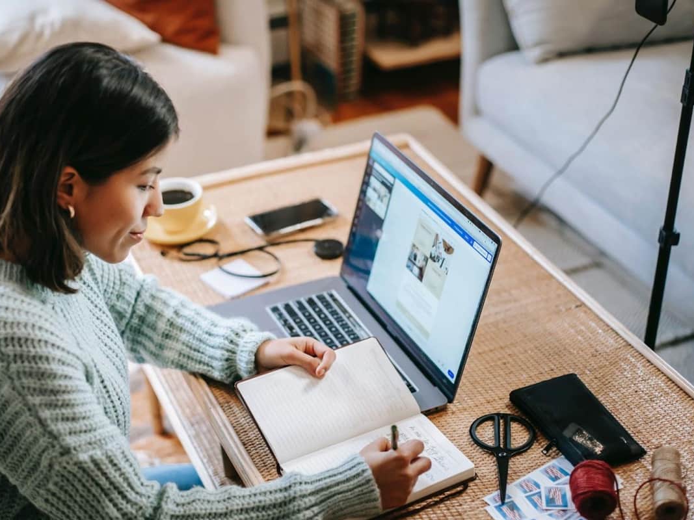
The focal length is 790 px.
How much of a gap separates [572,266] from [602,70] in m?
0.50

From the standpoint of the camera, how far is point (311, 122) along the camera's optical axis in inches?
99.8

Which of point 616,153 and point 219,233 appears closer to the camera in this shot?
point 219,233

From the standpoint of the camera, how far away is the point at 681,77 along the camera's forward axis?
75.8 inches

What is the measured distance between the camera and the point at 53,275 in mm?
785

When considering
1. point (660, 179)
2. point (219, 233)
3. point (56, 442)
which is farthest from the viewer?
point (660, 179)

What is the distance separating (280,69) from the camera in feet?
10.6

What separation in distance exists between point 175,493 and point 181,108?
138cm

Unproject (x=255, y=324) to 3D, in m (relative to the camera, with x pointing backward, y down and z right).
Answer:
(-1.14, 0.09, -0.13)

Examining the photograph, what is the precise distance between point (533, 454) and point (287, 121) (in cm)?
209

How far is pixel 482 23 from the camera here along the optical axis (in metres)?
2.13

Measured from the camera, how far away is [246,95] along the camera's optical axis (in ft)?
6.94

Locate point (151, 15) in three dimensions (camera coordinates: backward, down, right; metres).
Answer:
(-2.08, -0.65, -0.52)

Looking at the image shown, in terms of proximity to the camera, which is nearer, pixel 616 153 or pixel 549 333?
pixel 549 333

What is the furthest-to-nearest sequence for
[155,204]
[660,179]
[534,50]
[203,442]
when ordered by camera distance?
[534,50]
[660,179]
[203,442]
[155,204]

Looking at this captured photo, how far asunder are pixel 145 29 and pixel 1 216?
138 centimetres

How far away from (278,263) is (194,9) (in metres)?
1.12

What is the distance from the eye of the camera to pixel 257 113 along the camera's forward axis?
7.18 ft

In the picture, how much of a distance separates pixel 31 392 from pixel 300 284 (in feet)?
1.82

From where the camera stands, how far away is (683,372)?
68.2 inches

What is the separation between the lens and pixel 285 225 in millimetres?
1374

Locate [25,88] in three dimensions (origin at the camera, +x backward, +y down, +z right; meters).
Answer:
(-0.74, -0.16, -0.30)

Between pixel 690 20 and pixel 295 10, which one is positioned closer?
pixel 690 20
